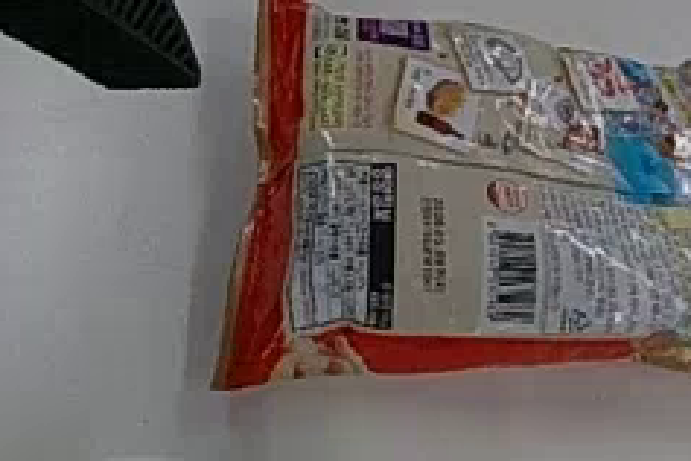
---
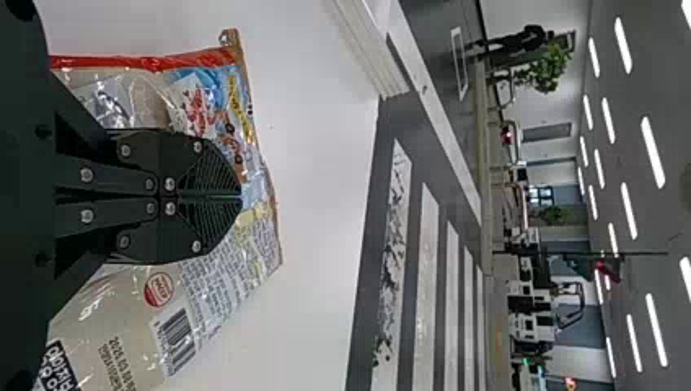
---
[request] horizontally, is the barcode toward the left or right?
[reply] left
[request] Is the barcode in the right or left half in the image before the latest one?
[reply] right
